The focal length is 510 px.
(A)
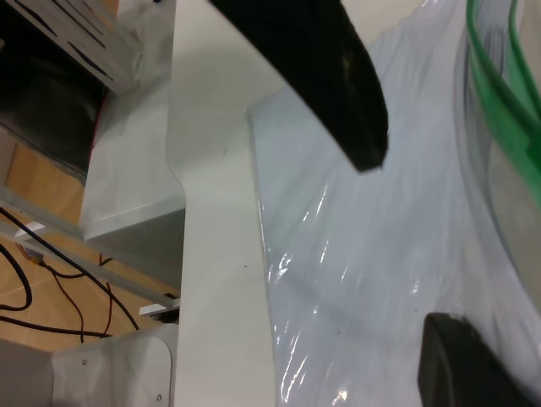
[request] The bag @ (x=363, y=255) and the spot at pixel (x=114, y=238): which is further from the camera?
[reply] spot at pixel (x=114, y=238)
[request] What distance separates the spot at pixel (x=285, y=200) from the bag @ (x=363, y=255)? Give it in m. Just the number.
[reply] 0.070
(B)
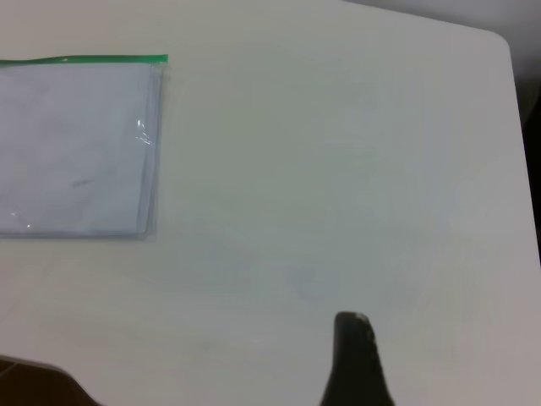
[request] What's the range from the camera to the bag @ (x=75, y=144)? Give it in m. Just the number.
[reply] 0.544
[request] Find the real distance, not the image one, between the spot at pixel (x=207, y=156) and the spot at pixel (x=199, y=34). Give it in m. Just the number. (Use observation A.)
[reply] 0.148
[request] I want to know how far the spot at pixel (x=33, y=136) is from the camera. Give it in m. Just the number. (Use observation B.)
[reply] 0.544
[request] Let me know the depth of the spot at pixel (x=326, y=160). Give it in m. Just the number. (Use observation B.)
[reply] 0.563
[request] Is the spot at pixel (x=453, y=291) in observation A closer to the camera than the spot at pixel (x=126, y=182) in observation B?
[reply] yes
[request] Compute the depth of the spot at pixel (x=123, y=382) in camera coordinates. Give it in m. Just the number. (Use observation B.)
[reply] 0.427
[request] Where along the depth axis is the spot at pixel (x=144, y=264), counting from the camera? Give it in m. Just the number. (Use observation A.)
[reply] 1.156
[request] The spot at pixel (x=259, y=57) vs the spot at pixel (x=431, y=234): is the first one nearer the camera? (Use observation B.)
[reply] no
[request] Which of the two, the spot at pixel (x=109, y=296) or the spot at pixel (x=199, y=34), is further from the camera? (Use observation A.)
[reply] spot at pixel (x=109, y=296)
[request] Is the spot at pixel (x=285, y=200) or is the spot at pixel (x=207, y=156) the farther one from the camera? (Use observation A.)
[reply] spot at pixel (x=207, y=156)
